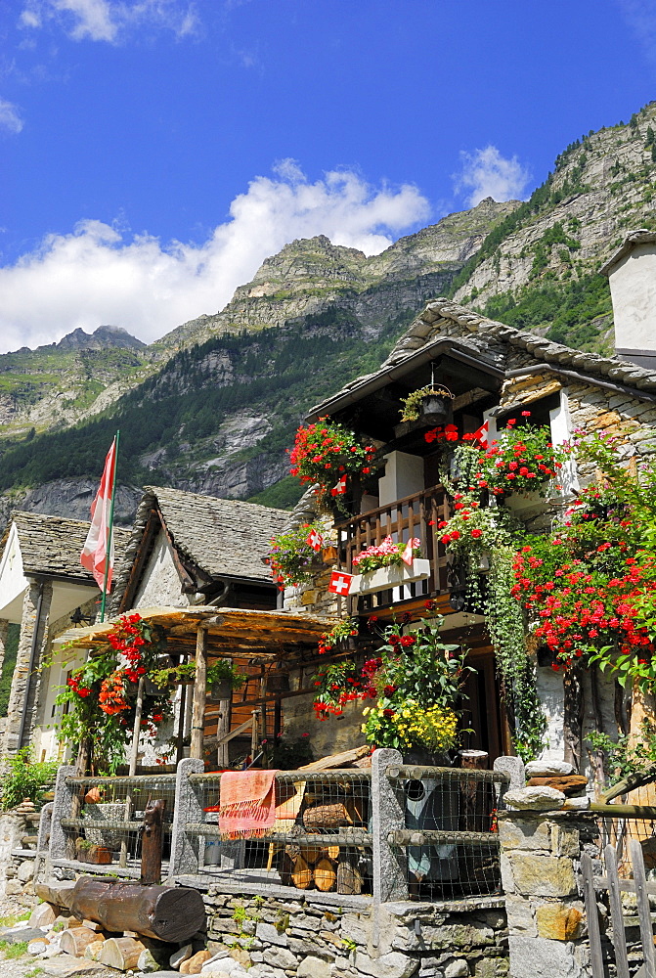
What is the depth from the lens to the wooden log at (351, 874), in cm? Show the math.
Edge pixels: (347, 848), (346, 894)
True span across the line of sight ≈ 39.9 cm
Span in pixels = √((347 − 346)² + (894 − 848)²) = 46 px
Focal length ≈ 800 px
Depth = focal length × true span / span in pixels = 800 × 39.9 / 46 = 693.9 cm
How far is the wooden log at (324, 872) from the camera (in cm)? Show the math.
Edge pixels: (324, 858), (324, 891)
True span across the line of sight ≈ 30.3 cm
Span in pixels = 891 − 858 = 33 px
Depth = focal length × true span / span in pixels = 800 × 30.3 / 33 = 734.5 cm
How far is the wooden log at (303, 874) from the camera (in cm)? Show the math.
Edge pixels: (302, 857), (297, 888)
True span across the line of sight ≈ 29.3 cm
Span in pixels = √((302 − 297)² + (888 − 857)²) = 31 px
Depth = focal length × true span / span in pixels = 800 × 29.3 / 31 = 756.1 cm
